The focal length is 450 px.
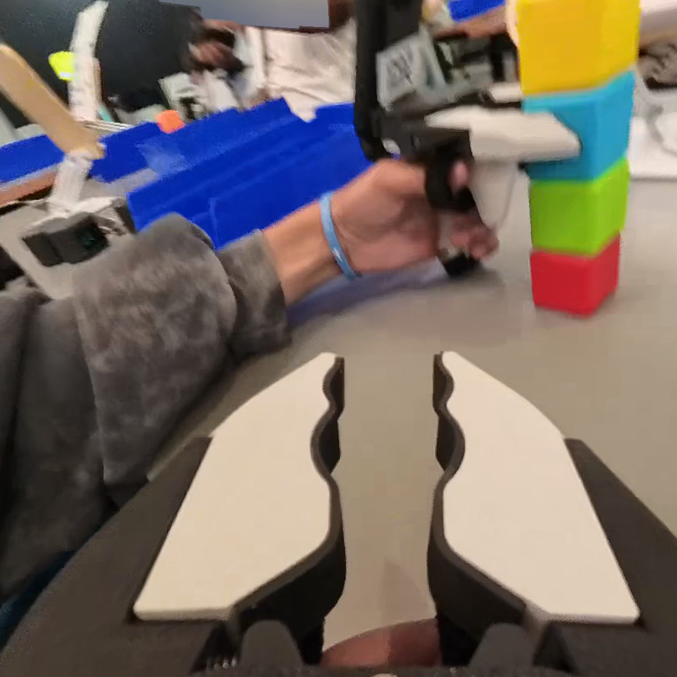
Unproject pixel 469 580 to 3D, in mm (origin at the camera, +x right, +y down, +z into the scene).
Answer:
(20, 36, 62)

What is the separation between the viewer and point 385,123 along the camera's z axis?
0.305 meters

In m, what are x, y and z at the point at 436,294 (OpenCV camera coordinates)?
(0.083, -0.034, 0.365)

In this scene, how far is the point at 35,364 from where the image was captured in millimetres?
306

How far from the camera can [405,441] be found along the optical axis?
24.6cm

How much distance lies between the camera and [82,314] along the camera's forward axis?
0.990ft

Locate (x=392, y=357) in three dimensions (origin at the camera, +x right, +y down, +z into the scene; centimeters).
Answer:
(4.1, 1.4, 31.6)

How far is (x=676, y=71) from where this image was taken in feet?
7.738

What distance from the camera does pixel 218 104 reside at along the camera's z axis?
1.463 m

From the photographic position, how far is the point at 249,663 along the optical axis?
0.053 metres

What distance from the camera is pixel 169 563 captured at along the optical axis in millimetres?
68

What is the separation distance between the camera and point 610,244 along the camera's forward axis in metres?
0.264
